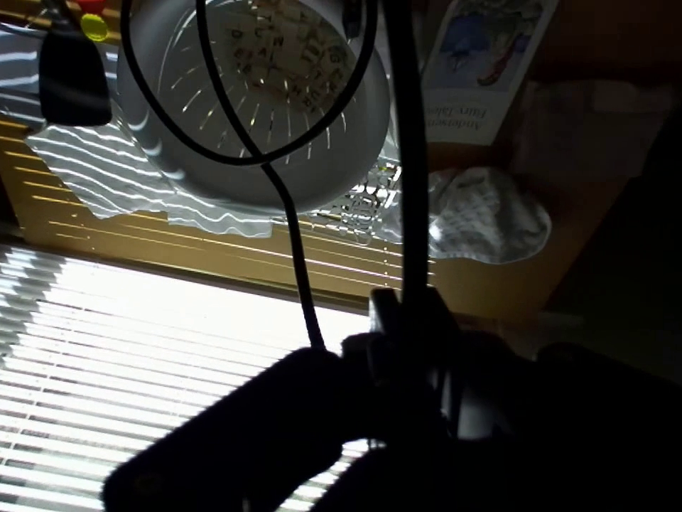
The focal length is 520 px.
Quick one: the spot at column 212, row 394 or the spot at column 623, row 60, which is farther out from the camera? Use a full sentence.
Comparing the spot at column 212, row 394 and the spot at column 623, row 60, the more distant object is the spot at column 212, row 394.
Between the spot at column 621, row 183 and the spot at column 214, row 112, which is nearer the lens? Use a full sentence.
Between the spot at column 214, row 112 and the spot at column 621, row 183, the one closer to the camera is the spot at column 214, row 112.
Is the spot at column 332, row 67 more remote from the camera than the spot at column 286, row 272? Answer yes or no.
no
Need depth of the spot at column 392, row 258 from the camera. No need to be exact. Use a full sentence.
From the viewpoint of this photo, the spot at column 392, row 258 is 862 mm away.
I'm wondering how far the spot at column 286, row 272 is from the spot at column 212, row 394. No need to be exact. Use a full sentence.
Measured in 3D, the distance from the spot at column 212, row 394 to the spot at column 286, row 272 is 238 mm.
